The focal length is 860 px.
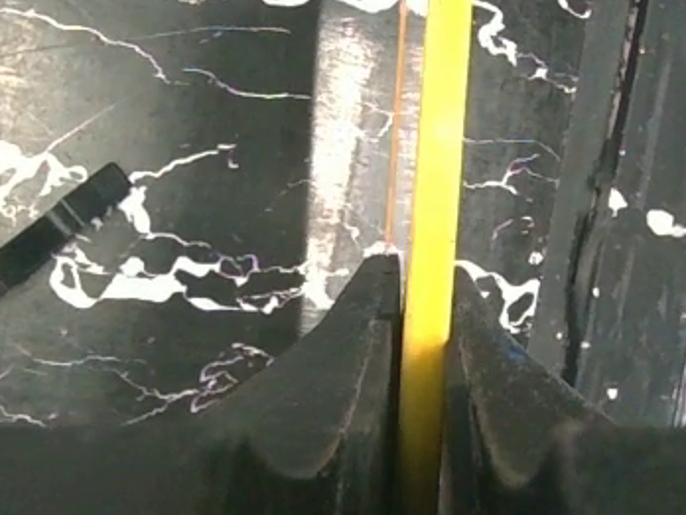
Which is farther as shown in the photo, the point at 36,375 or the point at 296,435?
the point at 36,375

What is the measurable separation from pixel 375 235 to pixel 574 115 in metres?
0.12

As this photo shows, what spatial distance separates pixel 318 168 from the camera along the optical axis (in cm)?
37.7

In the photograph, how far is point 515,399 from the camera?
0.09 meters

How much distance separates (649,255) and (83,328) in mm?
273

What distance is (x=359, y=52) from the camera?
0.38 metres

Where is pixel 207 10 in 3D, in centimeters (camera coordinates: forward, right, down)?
(35.9, -5.6, -10.4)

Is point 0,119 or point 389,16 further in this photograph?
point 389,16

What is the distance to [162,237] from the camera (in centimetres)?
36.1

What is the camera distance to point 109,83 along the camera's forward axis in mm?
351

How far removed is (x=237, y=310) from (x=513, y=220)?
13.6cm

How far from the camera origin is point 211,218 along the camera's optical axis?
1.200 ft

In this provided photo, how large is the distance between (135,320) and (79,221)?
0.191ft

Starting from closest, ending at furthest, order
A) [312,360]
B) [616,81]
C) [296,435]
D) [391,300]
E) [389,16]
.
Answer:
[296,435] < [312,360] < [391,300] < [389,16] < [616,81]

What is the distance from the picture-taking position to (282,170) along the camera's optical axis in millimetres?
372

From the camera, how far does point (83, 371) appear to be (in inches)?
14.05

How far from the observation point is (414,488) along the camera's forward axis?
105 mm

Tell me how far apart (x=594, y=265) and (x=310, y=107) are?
0.540 feet

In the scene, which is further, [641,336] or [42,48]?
[641,336]

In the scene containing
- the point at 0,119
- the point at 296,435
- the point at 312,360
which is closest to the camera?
the point at 296,435

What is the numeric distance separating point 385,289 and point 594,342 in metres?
0.32

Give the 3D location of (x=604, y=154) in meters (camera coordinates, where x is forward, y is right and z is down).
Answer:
(0.421, 0.133, -0.052)

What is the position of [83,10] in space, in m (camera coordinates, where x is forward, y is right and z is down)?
(0.346, -0.103, -0.099)
